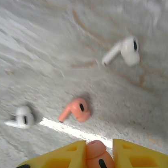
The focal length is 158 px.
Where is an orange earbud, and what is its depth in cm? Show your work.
Pixel: (100, 164)
Opposite edges: (86, 166), (110, 156)
Size in the image = sqrt((110 - 86)^2 + (166 - 156)^2) = 26 px
Real size ≈ 1.4 cm
Depth = focal length * real size / size in the image = 158 * 1.4 / 26 = 8.5 cm
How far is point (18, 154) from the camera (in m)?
0.167
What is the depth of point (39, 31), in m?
0.151
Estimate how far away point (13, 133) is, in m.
0.166
